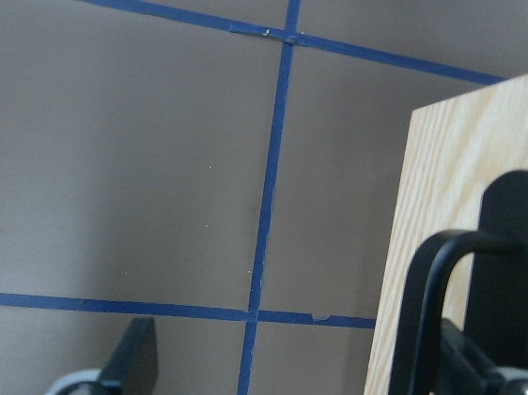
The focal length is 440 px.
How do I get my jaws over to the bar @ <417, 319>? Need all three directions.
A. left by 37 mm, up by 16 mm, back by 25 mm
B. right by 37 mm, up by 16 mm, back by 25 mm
B
